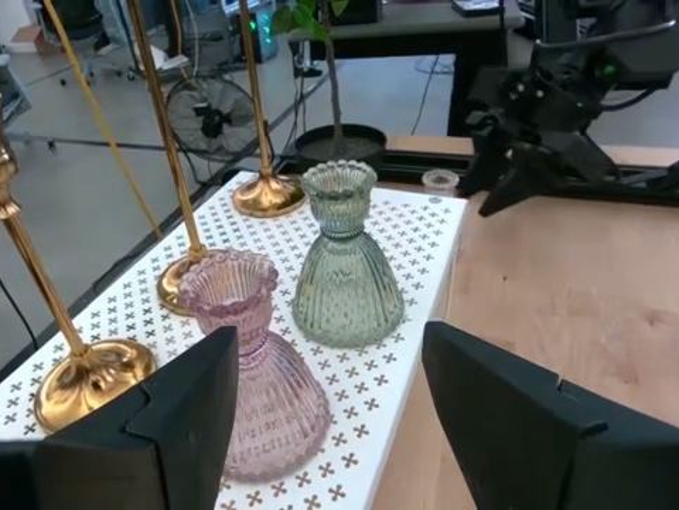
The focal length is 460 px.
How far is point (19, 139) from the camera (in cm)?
353.3
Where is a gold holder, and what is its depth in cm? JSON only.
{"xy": [268, 197], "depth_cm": 38.9}
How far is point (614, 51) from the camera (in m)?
0.374
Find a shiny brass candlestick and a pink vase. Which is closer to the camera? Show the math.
Shiny brass candlestick: pixel (106, 366), depth: about 24.6 cm
Pink vase: pixel (283, 417), depth: about 19.7 cm
Depths: 19.7 < 24.6
Closer: pink vase
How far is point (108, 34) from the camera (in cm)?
521.3
